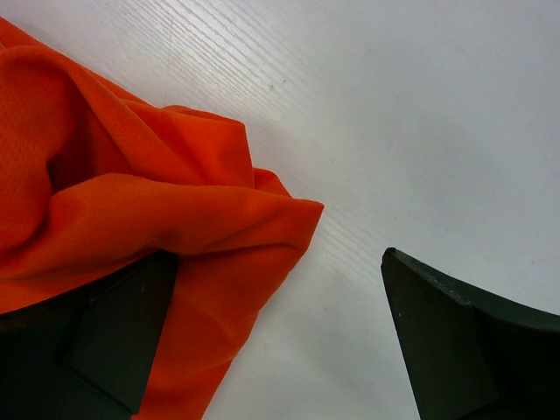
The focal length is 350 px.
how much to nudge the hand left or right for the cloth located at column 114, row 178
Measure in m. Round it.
left 0.05

